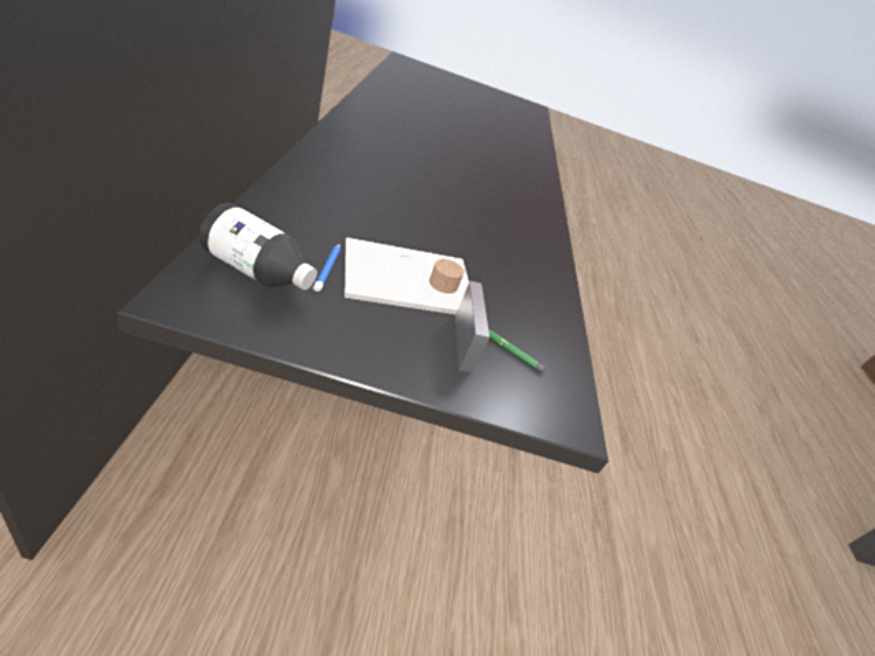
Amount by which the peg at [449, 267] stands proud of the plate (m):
0.030
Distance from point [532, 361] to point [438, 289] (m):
0.171
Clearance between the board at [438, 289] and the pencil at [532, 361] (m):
0.017
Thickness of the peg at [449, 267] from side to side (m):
0.046
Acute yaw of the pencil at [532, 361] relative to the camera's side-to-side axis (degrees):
35
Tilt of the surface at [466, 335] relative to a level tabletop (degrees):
89
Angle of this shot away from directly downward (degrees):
52
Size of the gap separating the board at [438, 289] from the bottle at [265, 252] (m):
0.047
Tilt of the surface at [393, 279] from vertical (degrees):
90
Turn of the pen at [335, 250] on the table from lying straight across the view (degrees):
84
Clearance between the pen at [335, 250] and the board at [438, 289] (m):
0.008
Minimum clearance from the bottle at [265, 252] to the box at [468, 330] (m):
0.196
